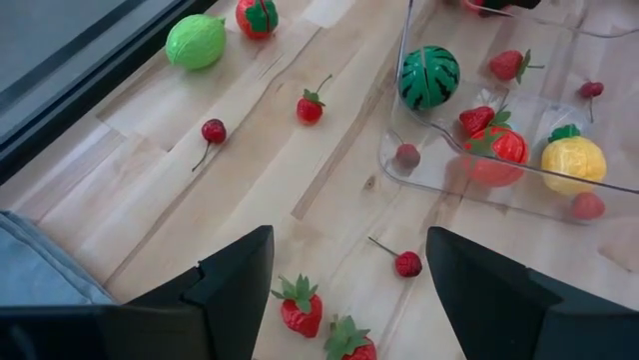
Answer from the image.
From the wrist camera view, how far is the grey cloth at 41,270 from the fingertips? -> 26.4 cm
